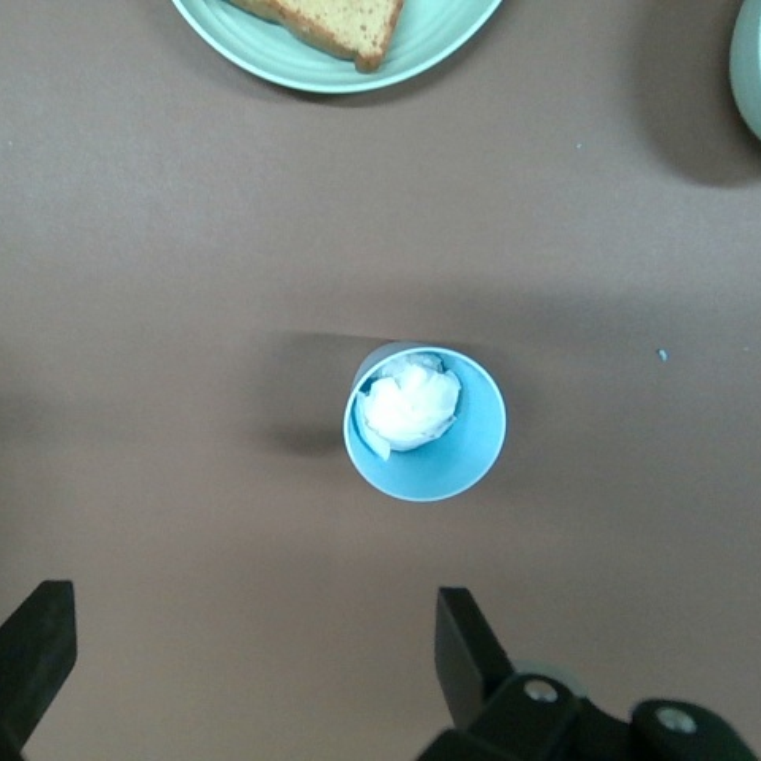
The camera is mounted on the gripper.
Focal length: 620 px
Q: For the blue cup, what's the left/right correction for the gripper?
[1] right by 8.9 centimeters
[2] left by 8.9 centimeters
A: 1
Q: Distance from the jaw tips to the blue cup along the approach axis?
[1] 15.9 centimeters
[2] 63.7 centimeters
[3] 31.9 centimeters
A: 1
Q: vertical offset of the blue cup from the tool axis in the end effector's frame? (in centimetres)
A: up by 0.7 centimeters
